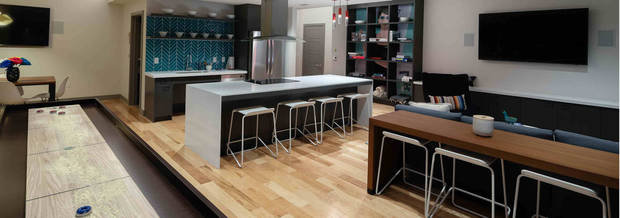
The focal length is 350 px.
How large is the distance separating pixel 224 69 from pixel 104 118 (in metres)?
4.60

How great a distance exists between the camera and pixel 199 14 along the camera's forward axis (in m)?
6.48

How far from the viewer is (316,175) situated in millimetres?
3523

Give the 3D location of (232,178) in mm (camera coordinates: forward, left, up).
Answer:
(3404, 746, -667)

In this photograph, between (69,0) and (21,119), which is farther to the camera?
(69,0)

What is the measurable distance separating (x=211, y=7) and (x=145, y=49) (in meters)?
1.47

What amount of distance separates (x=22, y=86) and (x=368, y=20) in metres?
6.72

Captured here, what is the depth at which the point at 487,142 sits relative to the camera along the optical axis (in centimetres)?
232

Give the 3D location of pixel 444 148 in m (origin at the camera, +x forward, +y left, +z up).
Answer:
(2.52, -0.96, -0.28)

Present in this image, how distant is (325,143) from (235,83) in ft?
4.61

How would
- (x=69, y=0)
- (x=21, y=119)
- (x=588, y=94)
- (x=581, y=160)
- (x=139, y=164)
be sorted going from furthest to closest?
(x=69, y=0), (x=588, y=94), (x=21, y=119), (x=581, y=160), (x=139, y=164)

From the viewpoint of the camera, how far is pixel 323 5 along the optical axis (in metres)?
7.24

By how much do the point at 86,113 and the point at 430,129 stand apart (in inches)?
103

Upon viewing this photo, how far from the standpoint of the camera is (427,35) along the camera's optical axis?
6867 mm

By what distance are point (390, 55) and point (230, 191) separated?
5170 millimetres

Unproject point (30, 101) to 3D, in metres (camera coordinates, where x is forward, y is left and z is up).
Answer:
(6.42, 5.08, 0.14)

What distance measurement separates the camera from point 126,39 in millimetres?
6945

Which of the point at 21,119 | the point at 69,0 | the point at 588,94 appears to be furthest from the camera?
the point at 69,0

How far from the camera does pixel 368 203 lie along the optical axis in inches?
114

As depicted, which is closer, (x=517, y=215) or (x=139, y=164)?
(x=139, y=164)

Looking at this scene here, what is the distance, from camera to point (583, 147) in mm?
2240

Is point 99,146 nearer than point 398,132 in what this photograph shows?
Yes

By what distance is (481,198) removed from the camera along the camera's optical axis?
9.08 ft
